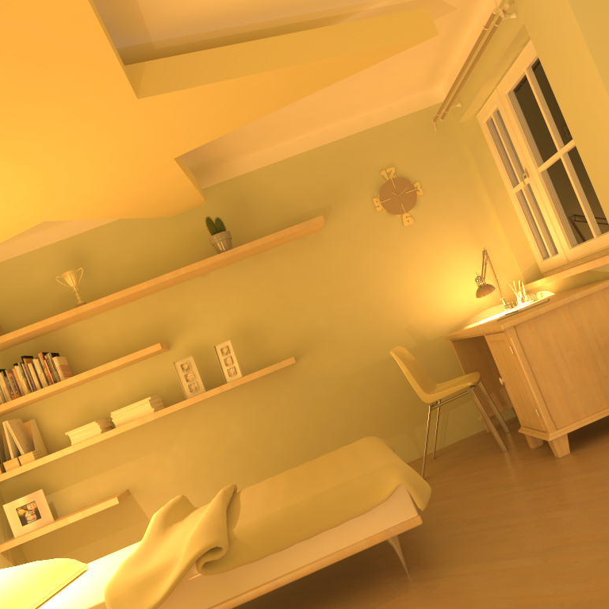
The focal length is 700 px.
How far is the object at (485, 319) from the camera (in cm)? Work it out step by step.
Opposite edges: (464, 327), (510, 311)
Actual size ≈ 32.7 cm
Size in the image = sqrt((510 - 464)^2 + (327 - 311)^2) = 49 px
Distance from the camera = focal length * actual size / size in the image = 700 * 32.7 / 49 = 467.1 cm
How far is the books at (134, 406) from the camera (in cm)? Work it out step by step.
Opposite edges: (111, 417), (161, 399)
Actual size ≈ 35.1 cm
Size in the image = sqrt((161 - 111)^2 + (417 - 399)^2) = 53 px
Distance from the camera = focal length * actual size / size in the image = 700 * 35.1 / 53 = 463.6 cm
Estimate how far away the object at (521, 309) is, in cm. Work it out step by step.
Opposite edges: (499, 317), (549, 297)
Actual size ≈ 30.8 cm
Size in the image = sqrt((549 - 499)^2 + (317 - 297)^2) = 54 px
Distance from the camera = focal length * actual size / size in the image = 700 * 30.8 / 54 = 399.3 cm
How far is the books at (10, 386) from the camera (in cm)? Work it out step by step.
Opposite edges: (3, 371), (16, 398)
Actual size ≈ 19.3 cm
Size in the image = sqrt((16 - 3)^2 + (398 - 371)^2) = 30 px
Distance from the camera = focal length * actual size / size in the image = 700 * 19.3 / 30 = 450.3 cm
